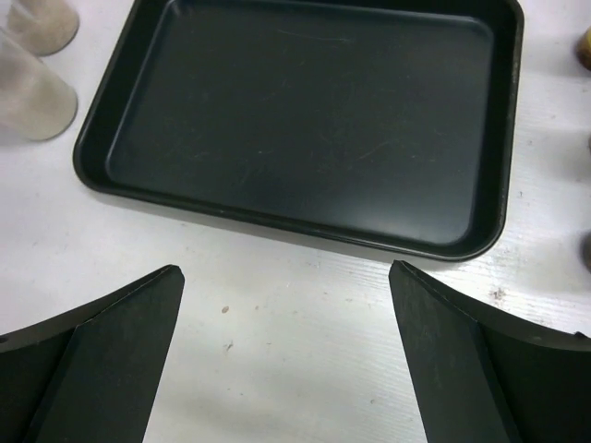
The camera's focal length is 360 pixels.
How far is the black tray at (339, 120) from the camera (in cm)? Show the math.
Actual span ≈ 34.0 cm
Edges: (97, 95), (512, 133)
Span in pixels = √((512 - 97)² + (133 - 95)²) = 417 px
Depth = focal length × actual span / span in pixels = 360 × 34.0 / 417 = 29.4 cm
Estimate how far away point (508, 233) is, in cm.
26.8
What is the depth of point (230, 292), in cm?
28.1
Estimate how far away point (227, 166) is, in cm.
30.8
